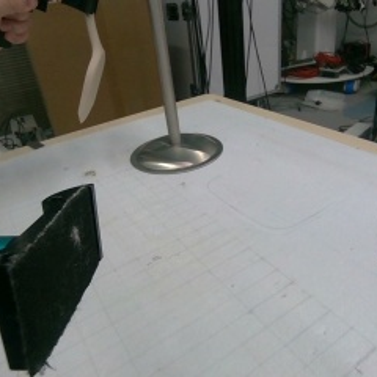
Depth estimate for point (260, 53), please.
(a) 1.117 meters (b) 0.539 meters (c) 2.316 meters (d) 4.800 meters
c

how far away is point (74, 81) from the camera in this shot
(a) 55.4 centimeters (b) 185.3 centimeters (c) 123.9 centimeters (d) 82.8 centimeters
b

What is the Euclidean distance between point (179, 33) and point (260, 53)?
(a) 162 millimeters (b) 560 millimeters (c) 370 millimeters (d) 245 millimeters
b

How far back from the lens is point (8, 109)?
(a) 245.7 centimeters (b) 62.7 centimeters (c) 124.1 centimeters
a

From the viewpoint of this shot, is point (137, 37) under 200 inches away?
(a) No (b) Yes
b

